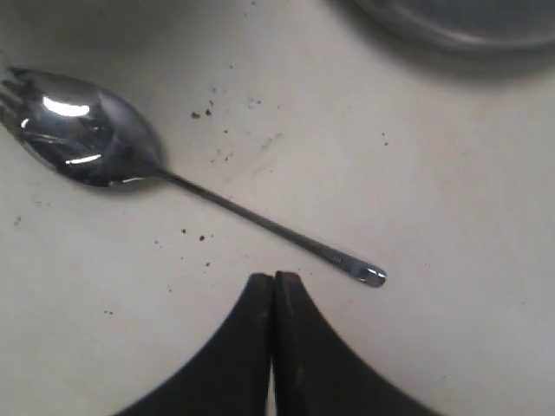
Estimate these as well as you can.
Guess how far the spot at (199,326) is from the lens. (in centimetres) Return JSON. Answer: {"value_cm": 21.3}
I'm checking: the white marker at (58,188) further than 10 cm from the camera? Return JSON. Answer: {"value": null}
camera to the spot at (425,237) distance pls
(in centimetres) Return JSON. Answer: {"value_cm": 23.8}
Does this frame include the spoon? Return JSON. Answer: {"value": true}
